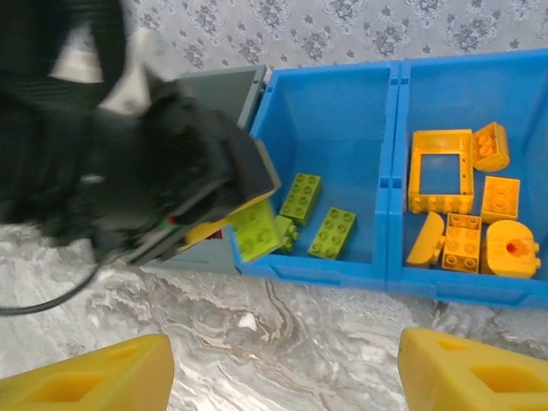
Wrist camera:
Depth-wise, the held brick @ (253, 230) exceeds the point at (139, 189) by 8.7 centimeters.
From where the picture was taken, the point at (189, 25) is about 62.9 centimeters away.
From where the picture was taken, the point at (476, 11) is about 48.4 centimeters away.
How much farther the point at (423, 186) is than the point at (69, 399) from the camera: 35.1 centimeters.
